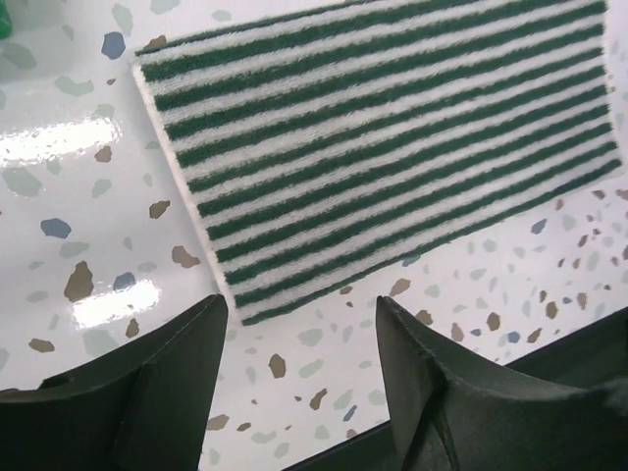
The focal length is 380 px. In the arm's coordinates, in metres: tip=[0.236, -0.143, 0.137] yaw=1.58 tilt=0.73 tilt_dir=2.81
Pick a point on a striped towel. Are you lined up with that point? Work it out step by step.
Striped towel: at (340, 139)
Where the gripper would land if it went straight down: (254, 245)
Error right in the image: about 0.064 m
Error up in the image: about 0.073 m
Image right, in the arm's axes = (cos(yaw), sin(yaw)) = (cos(1.58), sin(1.58)) = (-0.009, 1.000)
Image up, in the arm's axes = (-sin(yaw), cos(yaw)) = (-1.000, -0.009)
Move = error right * image right + error up * image up = 0.064 * (-0.009, 1.000) + 0.073 * (-1.000, -0.009) = (-0.074, 0.063) m
Target = tip + move = (0.236, -0.143) + (-0.074, 0.063) = (0.162, -0.080) m
Length of the move = sqrt((-0.074)^2 + 0.063^2) = 0.097 m
Lined up (within 0.02 m)? 0.097 >= 0.02, so no
